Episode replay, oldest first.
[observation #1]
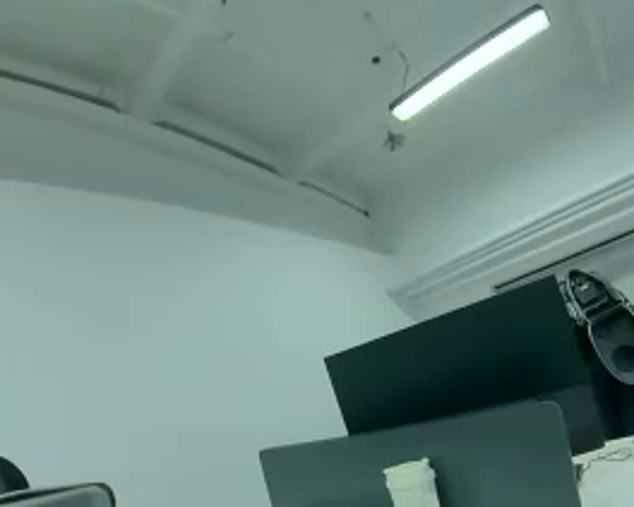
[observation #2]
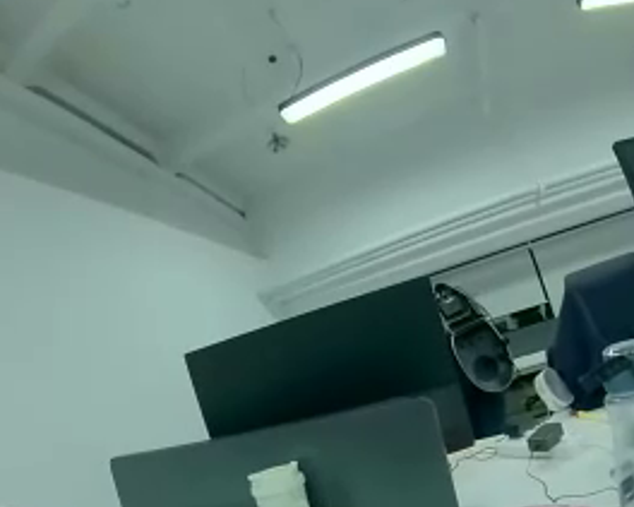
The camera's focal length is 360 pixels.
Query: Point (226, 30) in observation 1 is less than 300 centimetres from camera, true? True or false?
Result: true
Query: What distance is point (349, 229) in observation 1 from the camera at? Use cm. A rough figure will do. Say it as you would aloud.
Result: three hundred eighty-two centimetres
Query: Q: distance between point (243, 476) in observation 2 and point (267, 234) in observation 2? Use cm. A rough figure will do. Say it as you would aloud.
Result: three hundred fifty-one centimetres
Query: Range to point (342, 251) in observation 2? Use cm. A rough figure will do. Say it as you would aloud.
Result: three hundred fifty-six centimetres
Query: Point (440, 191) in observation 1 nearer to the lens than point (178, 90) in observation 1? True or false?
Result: false
